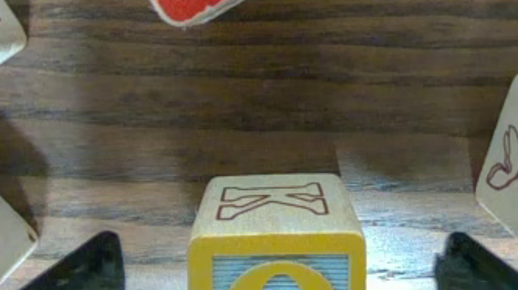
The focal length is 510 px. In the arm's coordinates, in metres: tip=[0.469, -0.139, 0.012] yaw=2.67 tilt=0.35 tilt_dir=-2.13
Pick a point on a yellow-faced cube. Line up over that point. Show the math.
Yellow-faced cube: at (278, 247)
Where the gripper would land: (271, 262)
Gap right in the picture ≈ 0.001 m
Gap up in the picture ≈ 0.009 m
Picture right, in the arm's axes = (cos(yaw), sin(yaw)) = (cos(2.67), sin(2.67)) = (-0.891, 0.454)
Picture up, in the arm's axes = (-sin(yaw), cos(yaw)) = (-0.454, -0.891)
Move = gap right * picture right + gap up * picture up = 0.001 * (-0.891, 0.454) + 0.009 * (-0.454, -0.891) = (-0.005, -0.008) m
Target = tip + move = (0.469, -0.139) + (-0.005, -0.008) = (0.464, -0.147) m
Distance to move = sqrt((-0.005)^2 + (-0.008)^2) = 0.009 m
Lined up to begin with (within 0.02 m)? 0.009 < 0.02, so yes
